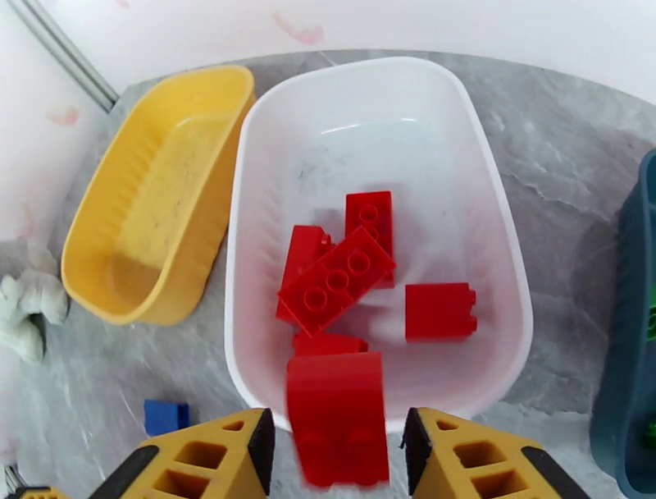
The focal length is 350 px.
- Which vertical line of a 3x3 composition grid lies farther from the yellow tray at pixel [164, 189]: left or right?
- right
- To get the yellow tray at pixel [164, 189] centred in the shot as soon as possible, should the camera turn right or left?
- left
